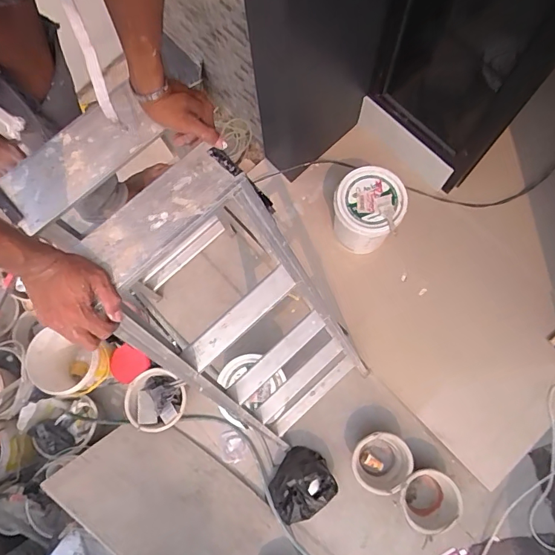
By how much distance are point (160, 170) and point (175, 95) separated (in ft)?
1.261

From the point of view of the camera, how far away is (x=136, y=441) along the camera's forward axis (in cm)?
191.8

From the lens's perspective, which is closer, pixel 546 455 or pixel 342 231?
pixel 342 231

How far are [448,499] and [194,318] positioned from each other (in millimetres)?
1490

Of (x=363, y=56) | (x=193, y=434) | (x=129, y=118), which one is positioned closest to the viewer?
(x=129, y=118)

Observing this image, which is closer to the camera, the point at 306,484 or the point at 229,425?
the point at 306,484

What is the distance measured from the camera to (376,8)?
4.728ft

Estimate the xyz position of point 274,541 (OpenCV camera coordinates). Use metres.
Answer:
(-0.012, 1.179, 1.936)

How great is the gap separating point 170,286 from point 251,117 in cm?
91.0

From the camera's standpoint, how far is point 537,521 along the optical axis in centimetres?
228.9

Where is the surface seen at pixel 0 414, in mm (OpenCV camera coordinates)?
(-1104, 547, 1728)

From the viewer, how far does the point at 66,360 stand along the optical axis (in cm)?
203.7

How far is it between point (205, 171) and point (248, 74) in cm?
139.3

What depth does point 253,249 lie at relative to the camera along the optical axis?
2.140 metres

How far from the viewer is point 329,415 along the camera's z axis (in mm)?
2107

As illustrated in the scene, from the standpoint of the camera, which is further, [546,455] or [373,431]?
[546,455]

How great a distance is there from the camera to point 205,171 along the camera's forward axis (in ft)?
1.910

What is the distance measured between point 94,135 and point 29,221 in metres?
0.147

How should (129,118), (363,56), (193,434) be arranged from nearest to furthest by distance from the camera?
(129,118) → (363,56) → (193,434)

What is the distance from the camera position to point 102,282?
0.530 metres

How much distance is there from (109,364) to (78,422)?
11.67 inches

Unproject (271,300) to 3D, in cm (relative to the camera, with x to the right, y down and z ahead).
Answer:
(-1.3, 4.8, 88.7)

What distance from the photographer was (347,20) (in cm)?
148.2
